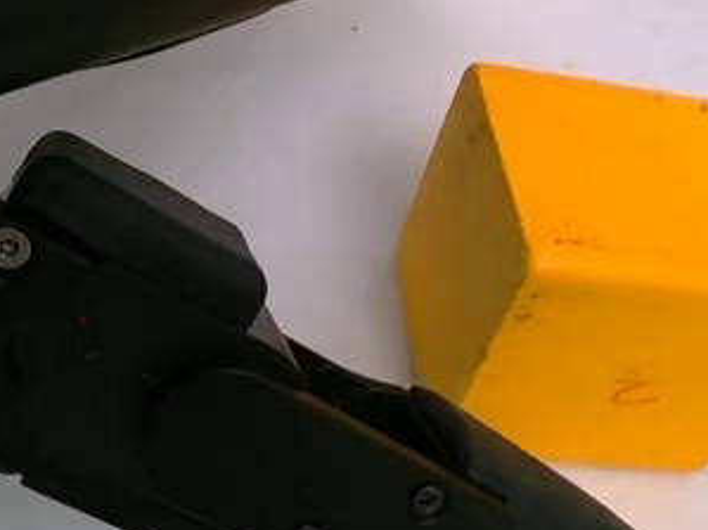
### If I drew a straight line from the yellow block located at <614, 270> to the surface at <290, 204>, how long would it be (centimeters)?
7.1 centimeters.

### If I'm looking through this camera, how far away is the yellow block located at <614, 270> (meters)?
0.113 meters.

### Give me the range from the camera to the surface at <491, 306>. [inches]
4.8 inches.

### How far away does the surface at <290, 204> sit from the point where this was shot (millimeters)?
168 millimeters.

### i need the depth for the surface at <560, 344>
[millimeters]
121 millimeters.

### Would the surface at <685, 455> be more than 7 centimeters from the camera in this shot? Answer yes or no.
Yes.

